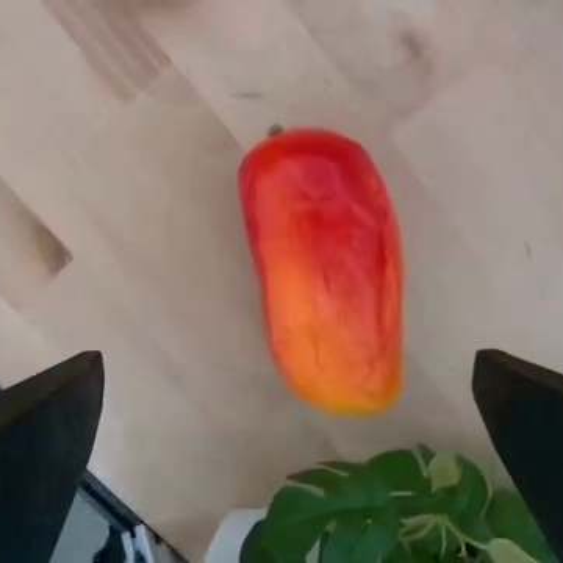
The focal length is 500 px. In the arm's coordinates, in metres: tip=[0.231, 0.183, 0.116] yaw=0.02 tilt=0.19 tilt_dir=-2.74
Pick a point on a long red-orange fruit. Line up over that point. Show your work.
Long red-orange fruit: pixel (318, 208)
Where the gripper would land: (305, 256)
Error right in the image ≈ 0.003 m
Error up in the image ≈ 0.015 m
Image right, in the arm's axes = (cos(yaw), sin(yaw)) = (cos(0.02), sin(0.02)) = (1.000, 0.020)
Image up, in the arm's axes = (-sin(yaw), cos(yaw)) = (-0.020, 1.000)
Move = error right × image right + error up × image up = 0.003 × (1.000, 0.020) + 0.015 × (-0.020, 1.000) = (0.003, 0.015) m
Goal = tip + move = (0.231, 0.183) + (0.003, 0.015) = (0.234, 0.198) m
Distance to move = √(0.003² + 0.015²) = 0.015 m
Already lined up (within 0.02 m)? 0.015 < 0.02, so yes
